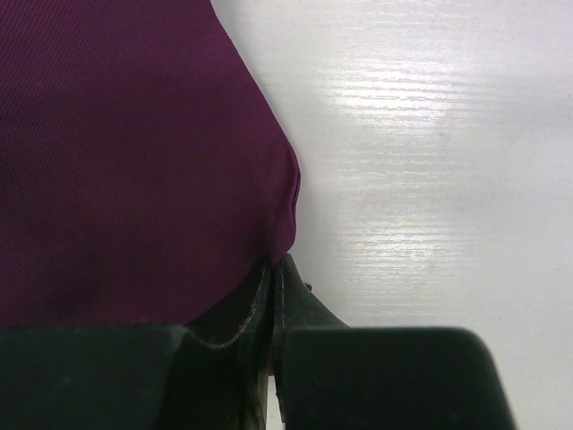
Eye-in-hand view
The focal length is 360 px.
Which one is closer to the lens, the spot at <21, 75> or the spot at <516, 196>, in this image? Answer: the spot at <21, 75>
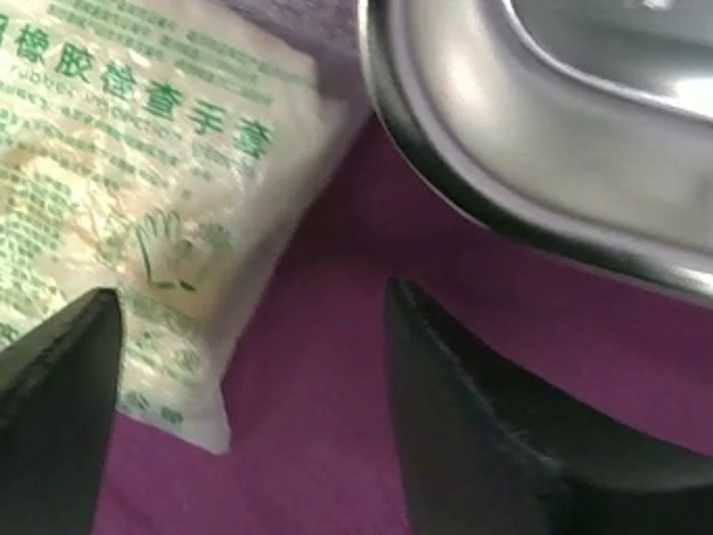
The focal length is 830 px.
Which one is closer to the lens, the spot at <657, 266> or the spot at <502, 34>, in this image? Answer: the spot at <657, 266>
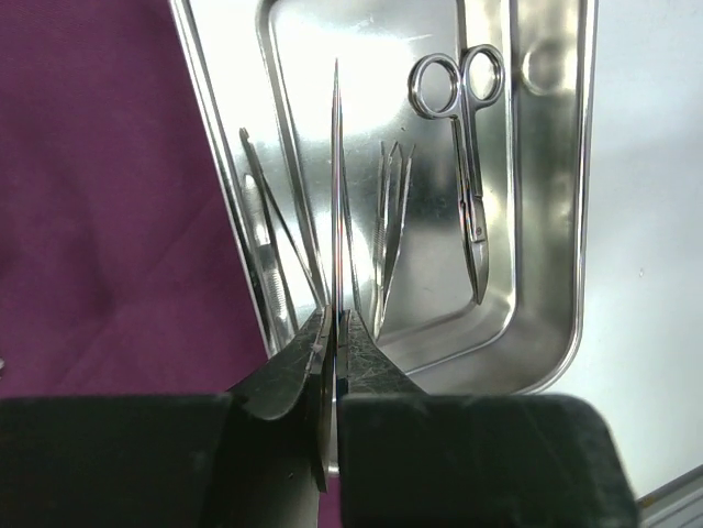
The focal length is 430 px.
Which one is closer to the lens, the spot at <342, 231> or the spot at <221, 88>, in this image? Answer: the spot at <221, 88>
